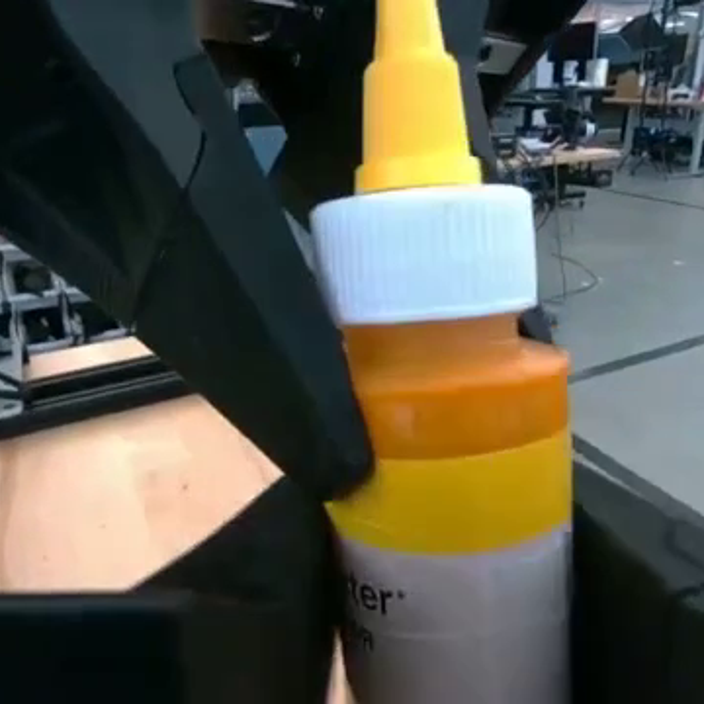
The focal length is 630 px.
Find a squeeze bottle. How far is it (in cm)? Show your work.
Pixel: (452, 527)
Endpoints: (348, 358), (549, 347)
Span in pixels = √((549 − 348)² + (358 − 347)²) = 201 px
True span ≈ 2.4 cm
Depth = focal length × true span / span in pixels = 630 × 2.4 / 201 = 7.5 cm
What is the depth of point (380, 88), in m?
0.072
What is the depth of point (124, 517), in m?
0.445
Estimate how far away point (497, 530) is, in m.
0.071
